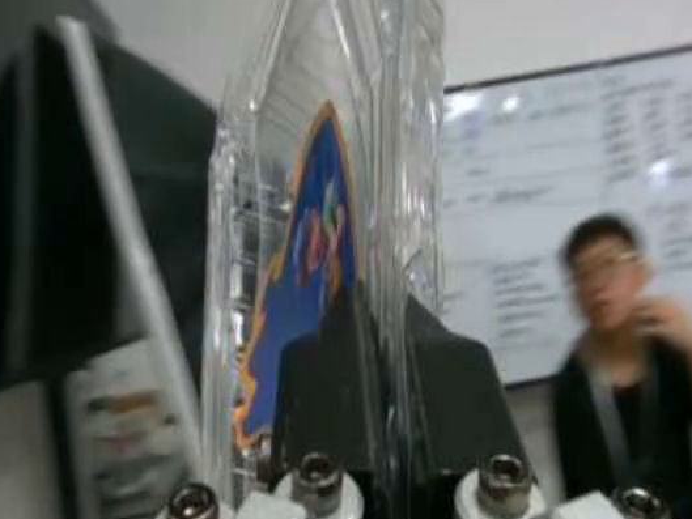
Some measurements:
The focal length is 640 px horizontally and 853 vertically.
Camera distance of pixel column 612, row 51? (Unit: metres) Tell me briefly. The camera is 2.70 meters from pixel column 612, row 51.
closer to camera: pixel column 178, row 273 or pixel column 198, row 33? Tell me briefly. Pixel column 178, row 273 is in front.
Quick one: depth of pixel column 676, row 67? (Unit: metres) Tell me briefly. 2.71 meters.
